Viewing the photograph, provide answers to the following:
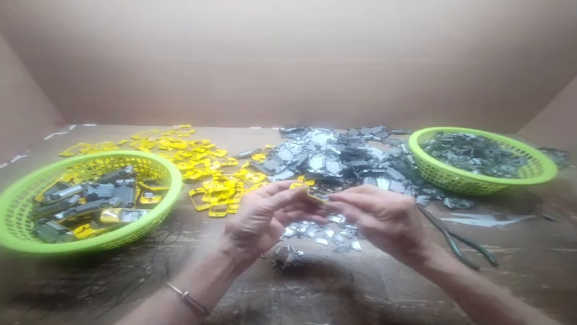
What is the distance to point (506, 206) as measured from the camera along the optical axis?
0.46 meters

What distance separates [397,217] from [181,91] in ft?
2.04

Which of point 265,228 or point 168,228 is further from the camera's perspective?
point 168,228

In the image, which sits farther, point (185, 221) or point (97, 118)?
point (97, 118)

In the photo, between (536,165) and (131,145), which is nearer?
(536,165)

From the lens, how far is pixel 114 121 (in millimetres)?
659

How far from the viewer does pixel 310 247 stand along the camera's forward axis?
1.151 feet

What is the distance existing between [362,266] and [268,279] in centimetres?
12.8

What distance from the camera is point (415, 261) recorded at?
0.23 m

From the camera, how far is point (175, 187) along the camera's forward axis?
1.130 feet

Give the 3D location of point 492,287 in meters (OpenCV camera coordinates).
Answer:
(0.176, 0.144, 0.219)

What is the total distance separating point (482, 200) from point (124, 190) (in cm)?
58.8

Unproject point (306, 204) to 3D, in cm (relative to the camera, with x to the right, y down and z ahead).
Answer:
(2.2, 6.8, 31.0)

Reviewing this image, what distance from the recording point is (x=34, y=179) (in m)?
0.35

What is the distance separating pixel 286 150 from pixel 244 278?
1.058ft

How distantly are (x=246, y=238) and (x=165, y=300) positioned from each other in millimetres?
98

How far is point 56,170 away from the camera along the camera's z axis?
379 mm

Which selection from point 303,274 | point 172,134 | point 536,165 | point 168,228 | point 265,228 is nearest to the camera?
point 265,228

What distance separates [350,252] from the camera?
351 millimetres

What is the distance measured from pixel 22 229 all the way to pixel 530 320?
541 millimetres

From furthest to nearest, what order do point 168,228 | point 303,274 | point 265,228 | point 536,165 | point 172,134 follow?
point 172,134, point 536,165, point 168,228, point 303,274, point 265,228

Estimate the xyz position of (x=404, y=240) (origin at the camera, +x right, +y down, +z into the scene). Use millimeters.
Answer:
(105, 94, 232)

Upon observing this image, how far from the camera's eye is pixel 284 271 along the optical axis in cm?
31.5
